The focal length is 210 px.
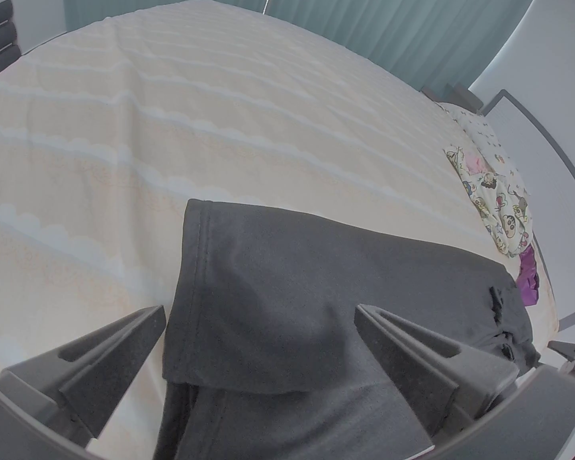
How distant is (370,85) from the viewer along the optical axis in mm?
516

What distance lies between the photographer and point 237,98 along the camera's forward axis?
0.212 metres

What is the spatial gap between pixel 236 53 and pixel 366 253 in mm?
385

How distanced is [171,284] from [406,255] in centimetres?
20.5

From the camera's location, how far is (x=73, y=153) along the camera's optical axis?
100mm

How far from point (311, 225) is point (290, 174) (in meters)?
0.056

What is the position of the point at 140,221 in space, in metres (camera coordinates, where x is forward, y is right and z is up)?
(0.109, -0.090, 0.004)

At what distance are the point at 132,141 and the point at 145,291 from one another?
12.0 cm

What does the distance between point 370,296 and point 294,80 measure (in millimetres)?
337

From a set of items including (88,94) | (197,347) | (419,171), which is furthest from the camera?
(419,171)

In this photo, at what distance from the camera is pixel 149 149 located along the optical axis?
5.27 inches

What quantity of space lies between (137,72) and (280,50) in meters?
0.351

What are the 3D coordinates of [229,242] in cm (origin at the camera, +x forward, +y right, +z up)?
(12.5, -3.6, -0.8)

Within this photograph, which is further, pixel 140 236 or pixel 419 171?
pixel 419 171

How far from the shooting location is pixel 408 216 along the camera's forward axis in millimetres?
240

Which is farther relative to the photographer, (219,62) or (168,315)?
(219,62)

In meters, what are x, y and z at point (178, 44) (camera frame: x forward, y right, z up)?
(0.240, -0.177, 0.318)

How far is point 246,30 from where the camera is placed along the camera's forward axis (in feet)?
1.332

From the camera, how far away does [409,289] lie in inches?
7.29

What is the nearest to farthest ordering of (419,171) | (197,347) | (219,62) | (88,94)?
(197,347) < (88,94) < (219,62) < (419,171)

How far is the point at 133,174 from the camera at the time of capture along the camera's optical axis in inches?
4.67

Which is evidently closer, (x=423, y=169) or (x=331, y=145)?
(x=331, y=145)

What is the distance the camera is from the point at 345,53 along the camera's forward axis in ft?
2.371
